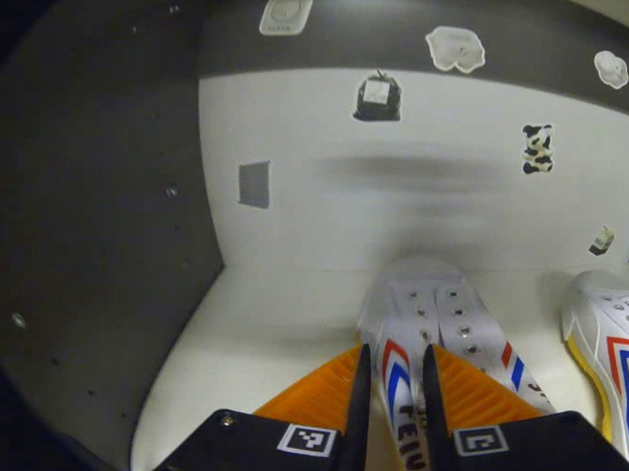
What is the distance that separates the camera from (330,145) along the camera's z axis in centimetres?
21.4

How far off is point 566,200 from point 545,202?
2.3 cm

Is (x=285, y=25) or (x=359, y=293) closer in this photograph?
(x=285, y=25)

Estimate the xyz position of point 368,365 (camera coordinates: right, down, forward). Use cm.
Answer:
(2.2, 7.0, 12.8)

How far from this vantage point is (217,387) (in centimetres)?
16.4

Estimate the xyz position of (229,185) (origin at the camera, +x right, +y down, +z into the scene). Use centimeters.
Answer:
(-7.6, -4.7, 25.0)

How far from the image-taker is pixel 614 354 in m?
0.095

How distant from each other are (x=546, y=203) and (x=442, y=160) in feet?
0.344

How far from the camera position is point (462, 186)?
0.679 ft

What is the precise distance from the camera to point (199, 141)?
0.219 m

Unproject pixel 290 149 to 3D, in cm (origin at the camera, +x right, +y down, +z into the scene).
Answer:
(-2.1, -7.4, 22.2)

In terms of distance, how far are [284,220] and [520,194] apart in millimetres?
201

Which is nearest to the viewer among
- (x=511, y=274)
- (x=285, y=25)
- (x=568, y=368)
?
(x=568, y=368)

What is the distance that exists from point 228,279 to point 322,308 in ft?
0.313

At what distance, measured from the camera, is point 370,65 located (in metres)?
0.175

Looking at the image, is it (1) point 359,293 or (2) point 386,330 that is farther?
(1) point 359,293

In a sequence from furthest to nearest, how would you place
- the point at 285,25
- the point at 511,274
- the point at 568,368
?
1. the point at 511,274
2. the point at 285,25
3. the point at 568,368

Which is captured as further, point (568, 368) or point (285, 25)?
point (285, 25)

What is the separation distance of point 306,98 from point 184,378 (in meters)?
0.236

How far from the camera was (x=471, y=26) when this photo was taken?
0.458ft

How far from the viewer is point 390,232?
242mm

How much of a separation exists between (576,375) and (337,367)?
0.533ft

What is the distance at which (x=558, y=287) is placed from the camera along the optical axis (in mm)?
203
